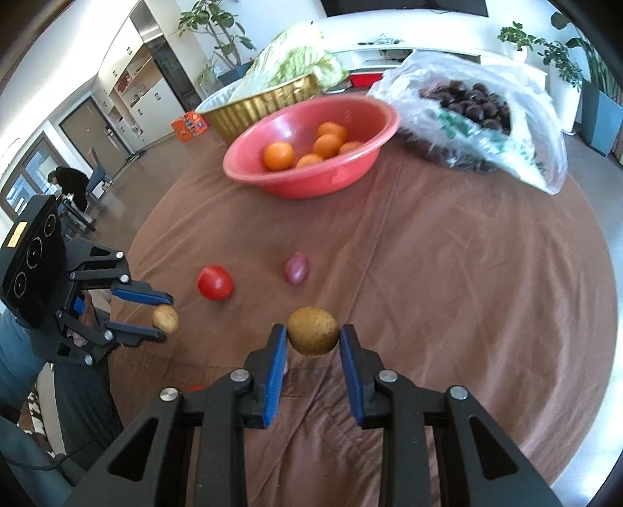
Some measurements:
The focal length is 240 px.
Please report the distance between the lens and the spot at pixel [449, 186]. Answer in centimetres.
Depth: 20 cm.
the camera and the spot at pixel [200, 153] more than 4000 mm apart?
Nope
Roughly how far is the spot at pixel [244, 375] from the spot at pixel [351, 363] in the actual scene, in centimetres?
4 cm
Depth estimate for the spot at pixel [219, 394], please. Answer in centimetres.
7 cm from the camera.
